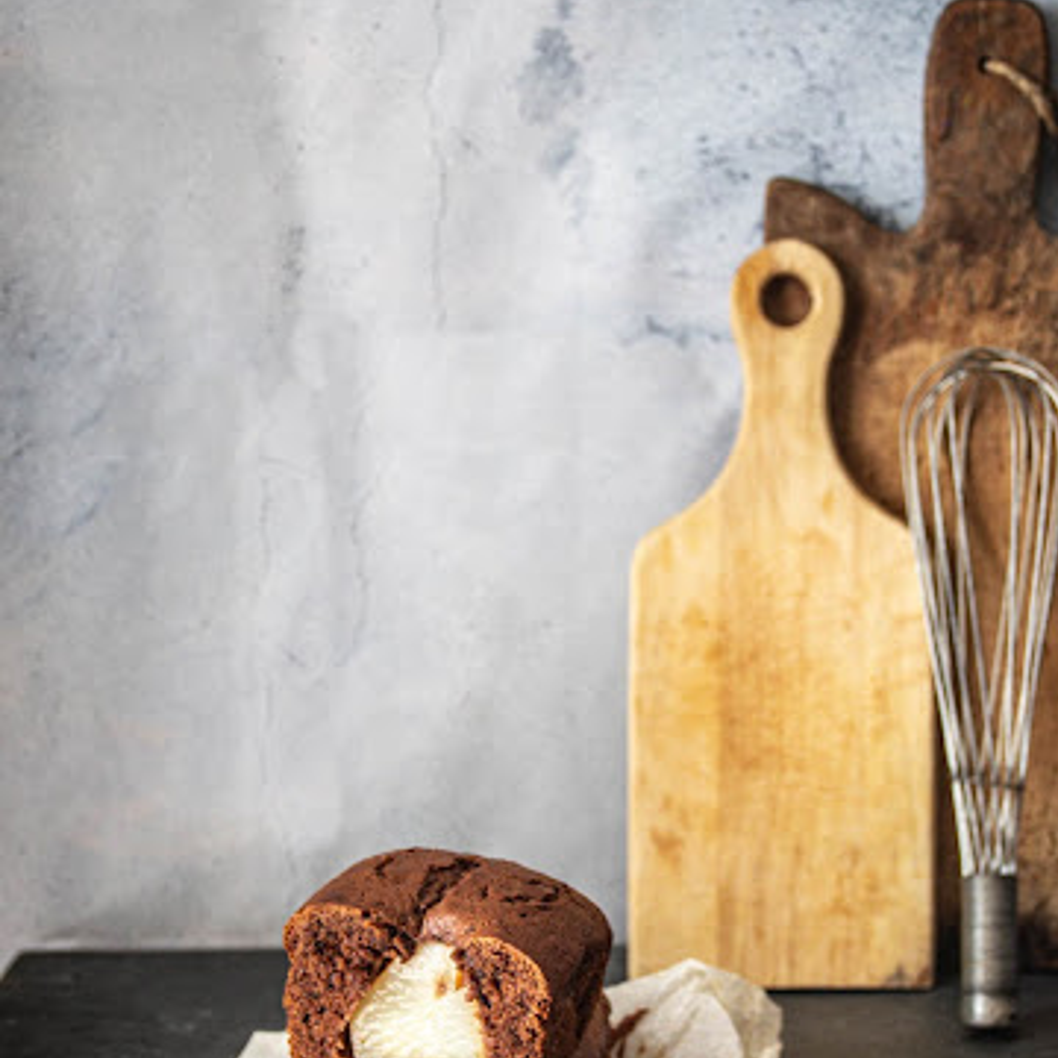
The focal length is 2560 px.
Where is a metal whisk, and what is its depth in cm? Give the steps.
Pixel: (985, 618)
Edges: (980, 348), (985, 1024)
Apparent size = sqrt((985 - 980)**2 + (1024 - 348)**2) = 676 px
True size ~ 31.4 cm
Distance = focal length * true size / apparent size = 2560 * 31.4 / 676 = 118.9 cm
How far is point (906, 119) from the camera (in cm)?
119.1
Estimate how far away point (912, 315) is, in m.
1.187
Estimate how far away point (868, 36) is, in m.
1.187
